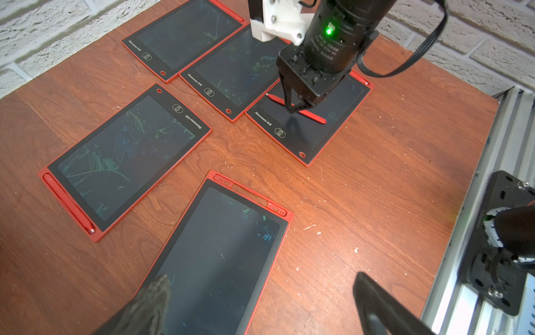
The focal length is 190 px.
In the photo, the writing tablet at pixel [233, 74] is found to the left of the gripper.
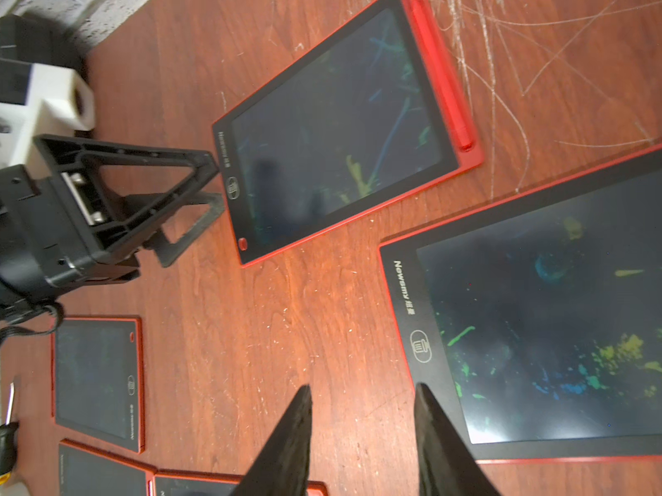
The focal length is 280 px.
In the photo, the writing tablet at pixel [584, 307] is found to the right of the gripper.
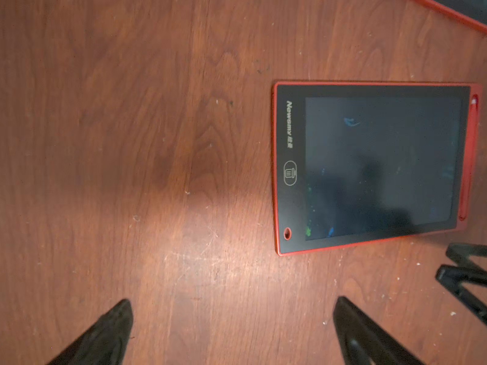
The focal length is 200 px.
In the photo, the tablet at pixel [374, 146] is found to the right of the gripper.
